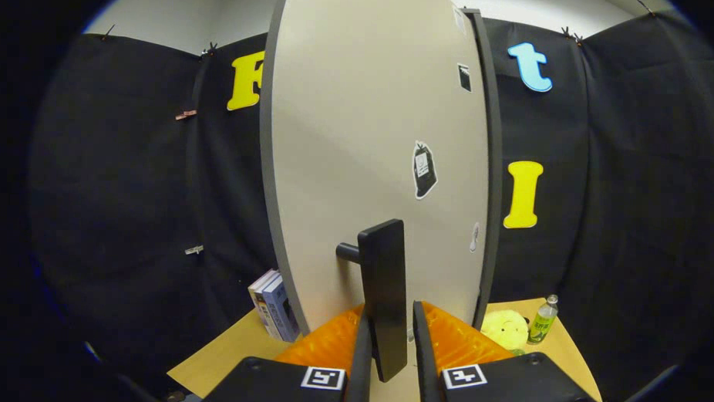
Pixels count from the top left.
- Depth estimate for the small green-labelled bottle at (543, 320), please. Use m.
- 0.495 metres.
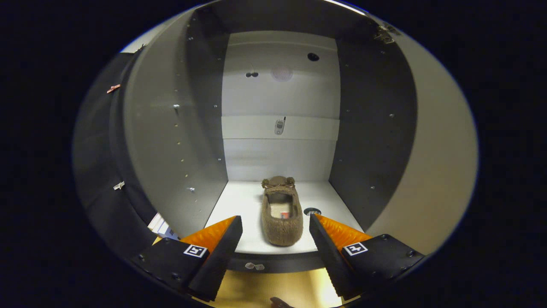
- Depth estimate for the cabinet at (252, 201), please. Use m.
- 0.336 metres.
